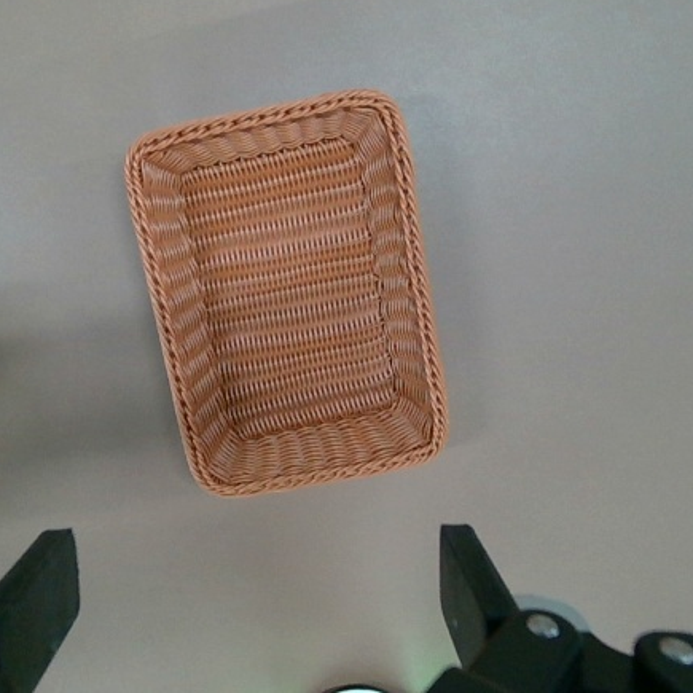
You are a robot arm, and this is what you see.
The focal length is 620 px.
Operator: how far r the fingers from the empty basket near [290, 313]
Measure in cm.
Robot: 44.8
